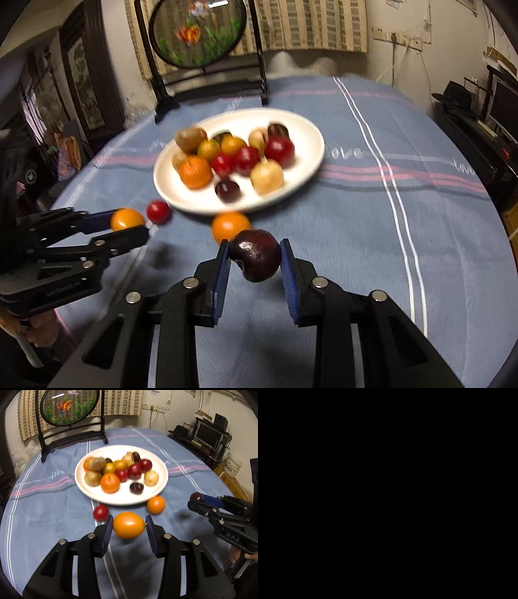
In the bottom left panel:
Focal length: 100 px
- Work out which of the cloth @ (48, 515) and the orange fruit @ (128, 524) is closer to the camera. Answer in a sentence.
- The orange fruit is nearer the lens.
- Tell me the distance between the cloth @ (48, 515) and the orange fruit @ (128, 524). Roughly is fine. Answer in a sentence.
- The distance is about 201 millimetres.
- What distance separates the red tomato @ (101, 512) from the camera? Roughly is fine. Tell me briefly.
- Around 170 millimetres.
- Any idea how wide the orange fruit @ (128, 524) is? Roughly is fine. Answer in a sentence.
- My estimate is 35 millimetres.
